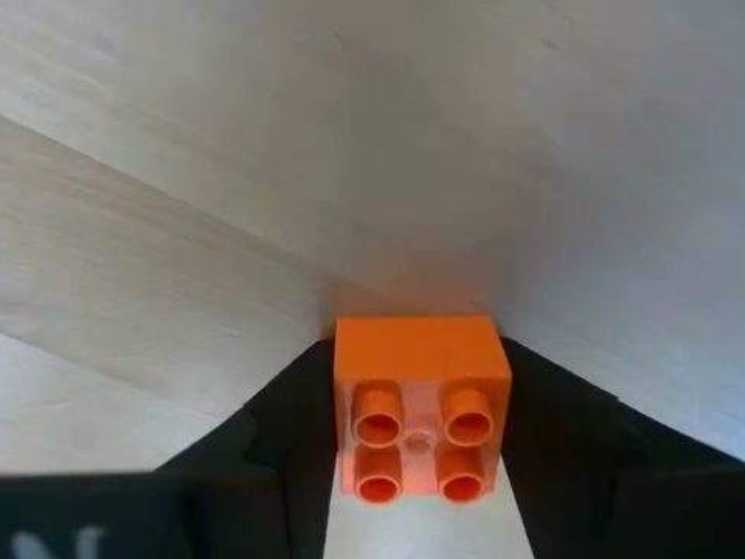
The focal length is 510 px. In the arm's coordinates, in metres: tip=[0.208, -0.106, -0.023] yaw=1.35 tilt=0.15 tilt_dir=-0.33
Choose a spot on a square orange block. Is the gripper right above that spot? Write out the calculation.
Square orange block: pixel (422, 407)
Going straight down, the gripper lands at: (411, 364)
Gap right in the image ~ 0.000 m
Gap up in the image ~ 0.007 m, ignoring height (the point only appears below the landing spot because of the viewpoint)
Image right, in the arm's axes = (cos(yaw), sin(yaw)) = (cos(1.35), sin(1.35)) = (0.219, 0.976)
Image up, in the arm's axes = (-sin(yaw), cos(yaw)) = (-0.976, 0.219)
Move = gap right * image right + gap up * image up = 0.000 * (0.219, 0.976) + 0.007 * (-0.976, 0.219) = (-0.007, 0.002) m
Target = tip + move = (0.208, -0.106) + (-0.007, 0.002) = (0.201, -0.104) m
Length of the move = sqrt((-0.007)**2 + 0.002**2) = 0.007 m
Lined up (within 0.02 m)? 0.007 < 0.02, so yes
